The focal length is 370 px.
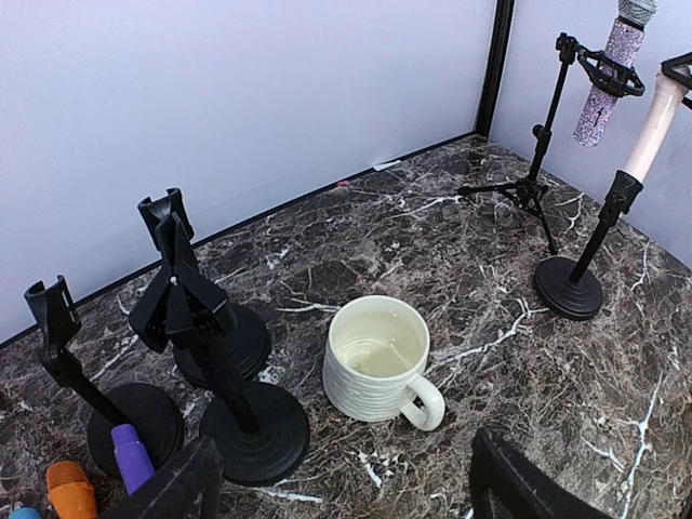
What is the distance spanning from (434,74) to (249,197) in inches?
17.27

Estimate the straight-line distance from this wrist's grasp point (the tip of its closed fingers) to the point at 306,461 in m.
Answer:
0.259

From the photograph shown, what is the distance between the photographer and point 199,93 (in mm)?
422

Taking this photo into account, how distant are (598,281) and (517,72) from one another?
54.1cm

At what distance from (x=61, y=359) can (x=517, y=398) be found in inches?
16.80

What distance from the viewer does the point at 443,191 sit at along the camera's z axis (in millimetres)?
627

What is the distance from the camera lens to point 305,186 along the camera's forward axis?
0.632m

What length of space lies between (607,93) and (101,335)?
27.84 inches

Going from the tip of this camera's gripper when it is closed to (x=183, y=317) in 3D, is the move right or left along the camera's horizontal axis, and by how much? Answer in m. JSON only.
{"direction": "left", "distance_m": 0.074}

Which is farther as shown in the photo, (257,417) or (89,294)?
(89,294)

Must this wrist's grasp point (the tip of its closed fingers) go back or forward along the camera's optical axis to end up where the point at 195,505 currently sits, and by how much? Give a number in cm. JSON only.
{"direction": "back", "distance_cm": 1.7}

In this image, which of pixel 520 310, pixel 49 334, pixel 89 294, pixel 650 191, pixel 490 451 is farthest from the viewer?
pixel 650 191

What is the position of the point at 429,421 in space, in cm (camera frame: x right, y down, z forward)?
(8.0, 13.8, 29.5)

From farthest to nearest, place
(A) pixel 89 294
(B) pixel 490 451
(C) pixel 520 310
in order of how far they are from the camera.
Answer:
(A) pixel 89 294 > (C) pixel 520 310 > (B) pixel 490 451

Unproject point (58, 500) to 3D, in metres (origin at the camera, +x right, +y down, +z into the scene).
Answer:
(-0.251, 0.216, 0.220)

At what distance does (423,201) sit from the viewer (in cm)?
60.4

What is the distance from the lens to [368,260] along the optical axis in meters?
0.504

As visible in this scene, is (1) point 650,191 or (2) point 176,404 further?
(1) point 650,191

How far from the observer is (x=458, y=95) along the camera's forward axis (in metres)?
0.746

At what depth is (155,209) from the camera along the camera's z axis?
0.281 metres

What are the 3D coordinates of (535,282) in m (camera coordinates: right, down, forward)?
(0.272, 0.029, 0.459)

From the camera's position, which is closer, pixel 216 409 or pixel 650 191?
pixel 216 409

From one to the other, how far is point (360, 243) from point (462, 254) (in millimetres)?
148

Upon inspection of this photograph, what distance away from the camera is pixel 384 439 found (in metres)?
0.329

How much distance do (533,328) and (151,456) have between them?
45.4 cm

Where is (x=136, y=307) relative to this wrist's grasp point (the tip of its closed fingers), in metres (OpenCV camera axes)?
(-0.099, -0.032, 0.068)

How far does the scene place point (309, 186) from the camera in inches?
25.14
